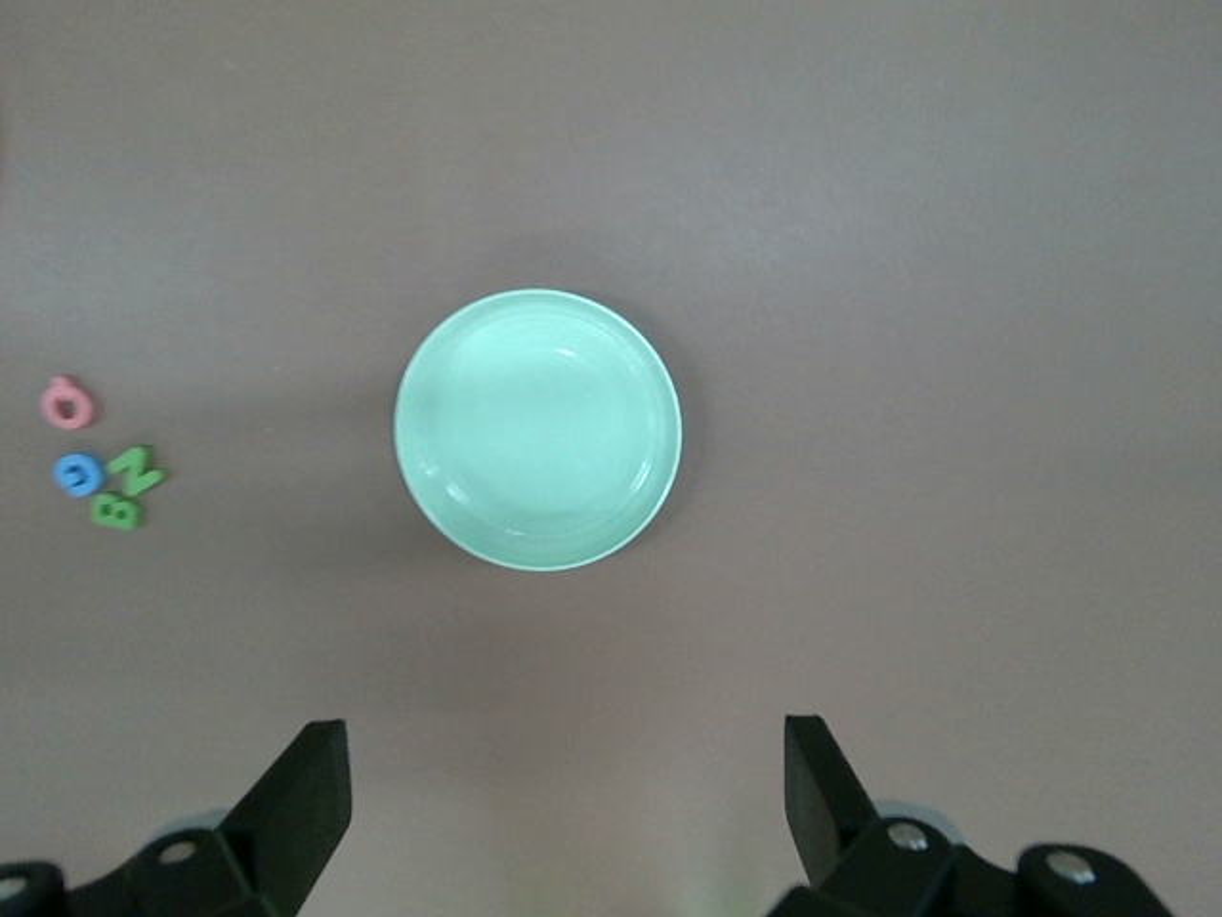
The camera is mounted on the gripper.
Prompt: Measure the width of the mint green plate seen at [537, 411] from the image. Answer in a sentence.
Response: The mint green plate seen at [537, 411] measures 19.9 cm across.

